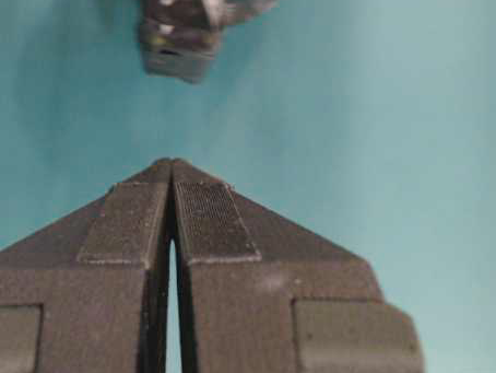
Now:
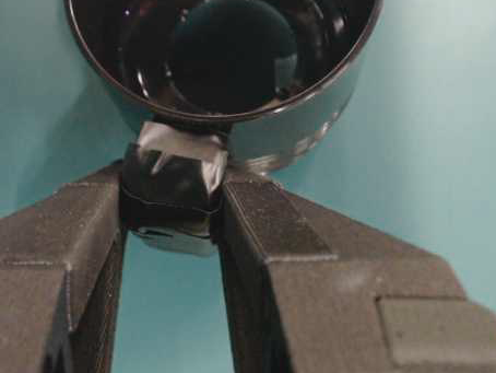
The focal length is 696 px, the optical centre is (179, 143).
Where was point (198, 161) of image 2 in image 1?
moved
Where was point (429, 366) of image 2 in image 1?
on the gripper
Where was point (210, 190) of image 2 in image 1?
moved
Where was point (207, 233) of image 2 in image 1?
moved
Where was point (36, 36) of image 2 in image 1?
out of view
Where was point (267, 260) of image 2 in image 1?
on the gripper
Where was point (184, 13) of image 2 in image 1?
out of view
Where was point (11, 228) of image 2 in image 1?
on the gripper
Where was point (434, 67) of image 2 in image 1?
out of view
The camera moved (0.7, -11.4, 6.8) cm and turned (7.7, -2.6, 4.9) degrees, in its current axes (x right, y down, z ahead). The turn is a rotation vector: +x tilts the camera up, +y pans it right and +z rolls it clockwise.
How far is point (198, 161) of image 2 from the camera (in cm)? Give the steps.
Same point in image 1: it moved, so can't triangulate
Depth: about 13.0 cm
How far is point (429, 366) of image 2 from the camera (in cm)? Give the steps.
Same point in image 1: it moves with the camera, so can't triangulate
Depth: about 6.9 cm
